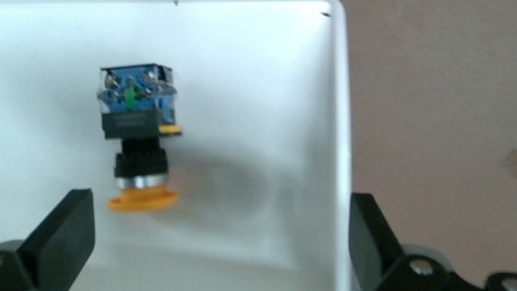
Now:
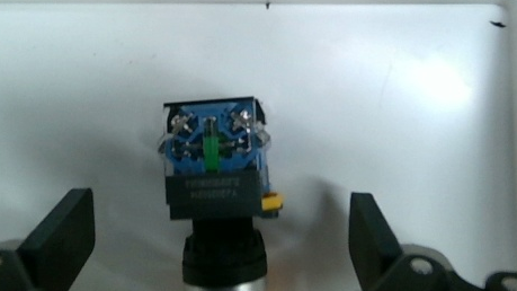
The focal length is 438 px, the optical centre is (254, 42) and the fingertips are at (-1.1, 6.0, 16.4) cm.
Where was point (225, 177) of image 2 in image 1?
[137, 113]
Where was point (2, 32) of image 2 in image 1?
[0, 24]
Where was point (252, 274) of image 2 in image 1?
[157, 172]
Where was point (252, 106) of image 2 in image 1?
[155, 69]
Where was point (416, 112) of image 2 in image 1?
[273, 73]
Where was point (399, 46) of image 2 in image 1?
[262, 29]
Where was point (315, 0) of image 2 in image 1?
out of view
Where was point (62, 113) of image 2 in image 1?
[42, 79]
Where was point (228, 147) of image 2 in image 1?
[140, 95]
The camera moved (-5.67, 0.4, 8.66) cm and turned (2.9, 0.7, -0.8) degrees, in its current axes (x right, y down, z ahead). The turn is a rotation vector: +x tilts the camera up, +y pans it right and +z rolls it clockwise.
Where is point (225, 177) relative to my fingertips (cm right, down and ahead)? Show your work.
Match in image 1: (137, 113)
Lens distortion: small
Without the rotation = (137, 113) rotated by (-2.9, -0.7, 0.8) degrees = (129, 135)
Parallax in x = 129 - 225 = -96 px
Pixels from centre = 129 - 254 = -125 px
Depth = (focal length * move right - pixels from centre * move ahead) / parallax = (438 * (-5.67) - (-125) * 8.66) / (-96) = (-2483.46 - (-1082.5)) / (-96) = -1400.96 / (-96) = 14.6 cm
Right of the camera = (x - centre x) * depth / focal length = (225 - 254) * 14.6 / 438 = -1.0 cm
Down from the camera = (y - centre y) * depth / focal length = (177 - 42) * 14.6 / 438 = 4.5 cm
Offset = (right, down, depth) - fingertips = (-1.0, 4.5, 14.6) - (-1.1, 6.0, 16.4) = (0.1, -1.5, -1.8) cm
Would closing now pinch that exact spot? maybe
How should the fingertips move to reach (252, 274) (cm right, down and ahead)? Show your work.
Match in image 1: (157, 172)
Lens distortion: small
Without the rotation = (157, 172) rotated by (-2.9, -0.7, 0.8) degrees = (148, 195)
Parallax in x = 148 - 252 = -104 px
Pixels from centre = 148 - 254 = -106 px
Depth = (focal length * move right - pixels from centre * move ahead) / parallax = (438 * (-5.67) - (-106) * 8.66) / (-104) = (-2483.46 - (-917.96)) / (-104) = -1565.5 / (-104) = 15.1 cm
Right of the camera = (x - centre x) * depth / focal length = (252 - 254) * 15.1 / 438 = -0.1 cm
Down from the camera = (y - centre y) * depth / focal length = (274 - 42) * 15.1 / 438 = 8.0 cm
Offset = (right, down, depth) - fingertips = (-0.1, 8.0, 15.1) - (-1.1, 6.0, 16.4) = (1.0, 2.0, -1.3) cm
Would closing now pinch that exact spot? no
